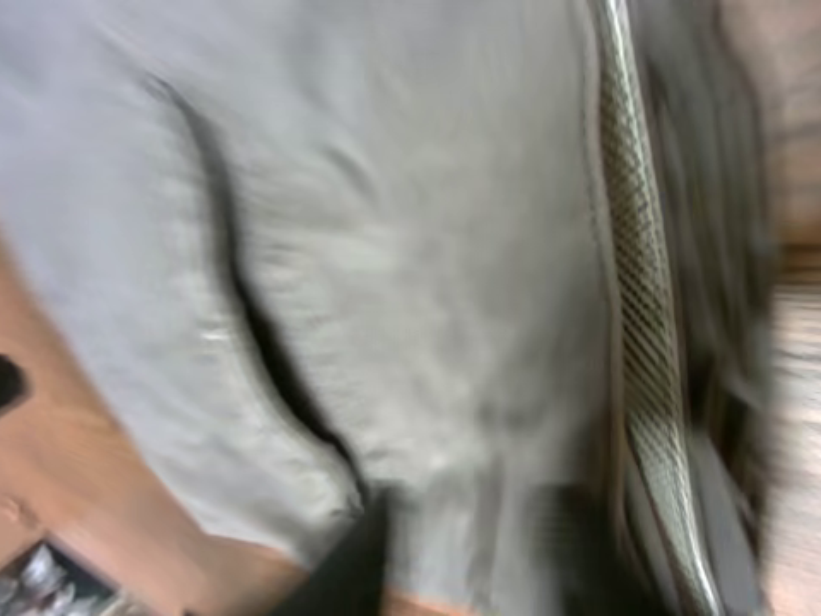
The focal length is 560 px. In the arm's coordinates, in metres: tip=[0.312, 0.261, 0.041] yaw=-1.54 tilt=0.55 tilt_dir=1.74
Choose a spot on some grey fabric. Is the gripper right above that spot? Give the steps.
Grey fabric: pixel (399, 112)
Spot straight below the gripper: (566, 382)
Offset right in the image ≈ -0.043 m
Offset up in the image ≈ 0.055 m
Image right, in the arm's axes = (cos(yaw), sin(yaw)) = (cos(-1.54), sin(-1.54)) = (0.031, -1.000)
Image up, in the arm's axes = (-sin(yaw), cos(yaw)) = (1.000, 0.031)
Move = offset right × image right + offset up × image up = -0.043 × (0.031, -1.000) + 0.055 × (1.000, 0.031) = (0.054, 0.045) m
New position = tip + move = (0.312, 0.261) + (0.054, 0.045) = (0.366, 0.306) m
Length of the move = √(0.054² + 0.045²) = 0.070 m
Lined up (within 0.02 m)? 0.070 ≥ 0.02, so no
